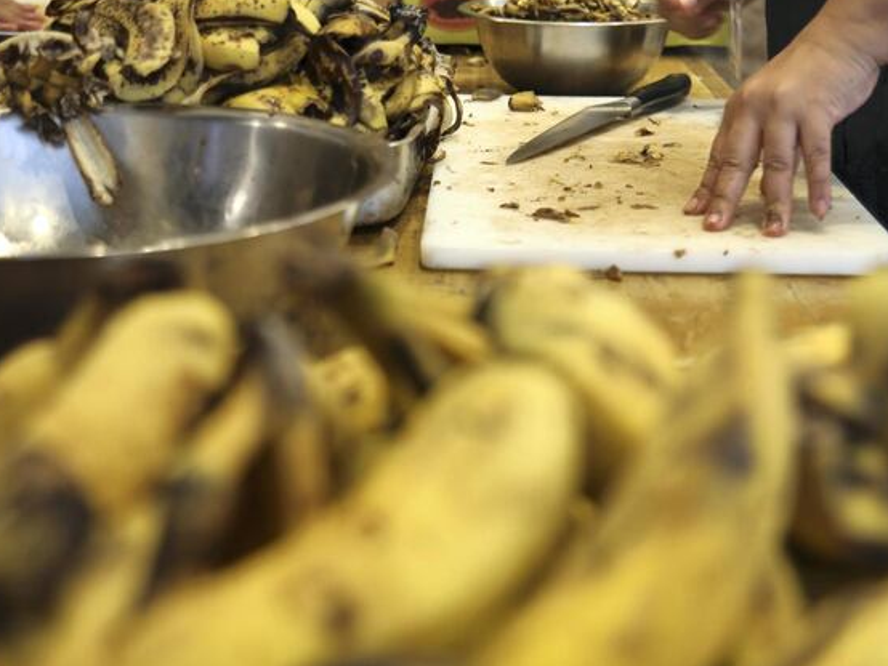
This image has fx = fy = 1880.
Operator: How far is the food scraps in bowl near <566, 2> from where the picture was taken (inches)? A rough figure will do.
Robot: 71 in.
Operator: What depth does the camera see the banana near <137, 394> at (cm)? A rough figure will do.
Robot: 78 cm.
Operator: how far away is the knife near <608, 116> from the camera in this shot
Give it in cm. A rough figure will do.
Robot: 160 cm.
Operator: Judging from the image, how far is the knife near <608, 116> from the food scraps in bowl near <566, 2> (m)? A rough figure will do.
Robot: 0.24 m.
